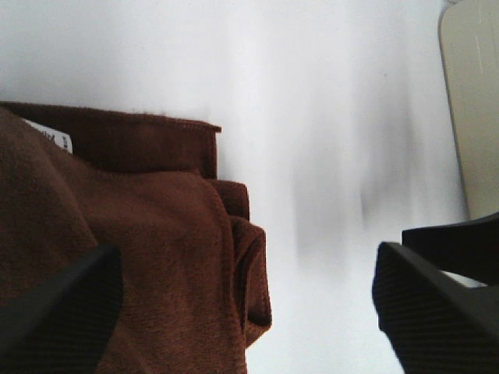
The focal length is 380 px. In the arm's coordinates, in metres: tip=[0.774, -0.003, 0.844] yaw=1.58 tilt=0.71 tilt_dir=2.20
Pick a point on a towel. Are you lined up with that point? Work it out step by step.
Towel: pixel (141, 234)
Spot straight below the gripper: (166, 243)
Gap right in the picture ≈ -0.011 m
Gap up in the picture ≈ 0.004 m
Picture right, in the arm's axes = (cos(yaw), sin(yaw)) = (cos(1.58), sin(1.58)) = (-0.009, 1.000)
Picture up, in the arm's axes = (-sin(yaw), cos(yaw)) = (-1.000, -0.009)
Move = gap right × picture right + gap up × picture up = -0.011 × (-0.009, 1.000) + 0.004 × (-1.000, -0.009) = (-0.004, -0.011) m
New position = tip + move = (0.774, -0.003) + (-0.004, -0.011) = (0.770, -0.014) m
Length of the move = √((-0.004)² + (-0.011)²) = 0.012 m
Lined up (within 0.02 m)? 0.012 < 0.02, so yes
